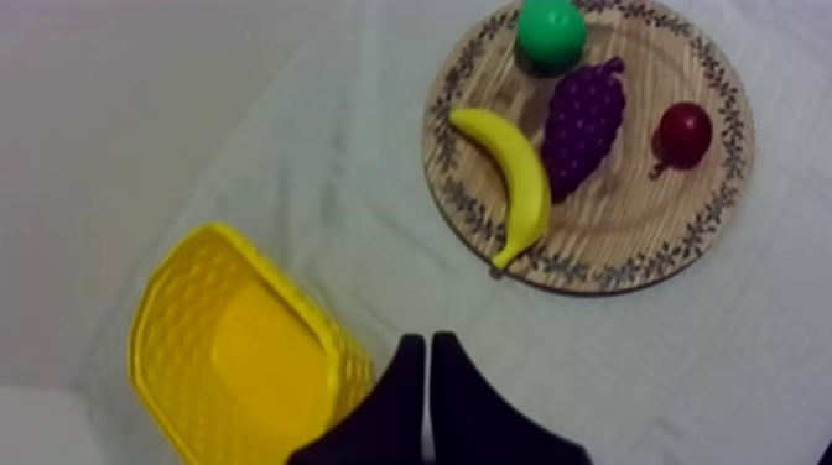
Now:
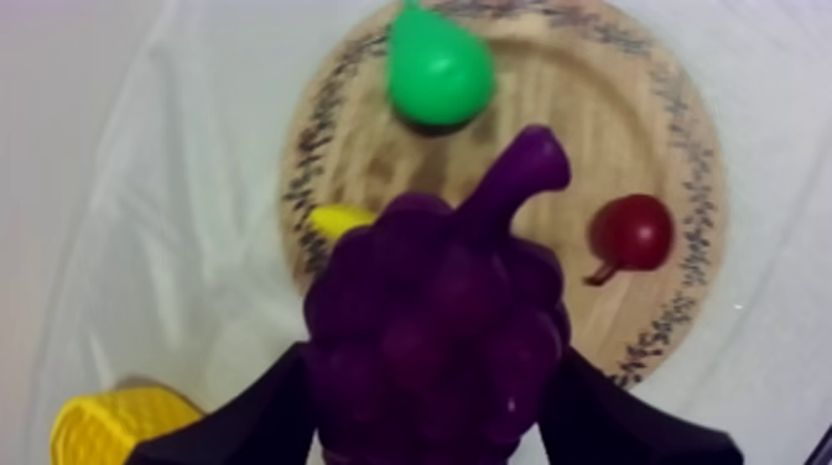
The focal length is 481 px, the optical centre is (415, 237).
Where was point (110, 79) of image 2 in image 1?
[302, 31]
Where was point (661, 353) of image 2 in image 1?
[715, 230]
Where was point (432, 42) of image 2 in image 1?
[546, 4]
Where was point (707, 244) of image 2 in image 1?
[740, 149]
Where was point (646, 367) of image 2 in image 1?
[704, 242]
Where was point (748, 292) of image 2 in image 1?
[781, 194]
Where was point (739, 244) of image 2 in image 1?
[768, 157]
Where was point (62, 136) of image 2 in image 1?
[256, 55]
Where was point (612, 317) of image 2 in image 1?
[672, 203]
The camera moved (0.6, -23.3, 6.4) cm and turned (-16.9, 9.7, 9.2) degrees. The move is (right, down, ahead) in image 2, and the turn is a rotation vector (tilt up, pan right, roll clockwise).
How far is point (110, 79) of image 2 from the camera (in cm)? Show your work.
In image 1: (302, 31)
Lens distortion: too large to triangulate
Depth ~ 37.3 cm
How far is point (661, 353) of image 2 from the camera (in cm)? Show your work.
In image 1: (715, 230)
Lens distortion: too large to triangulate
Depth ~ 31.0 cm
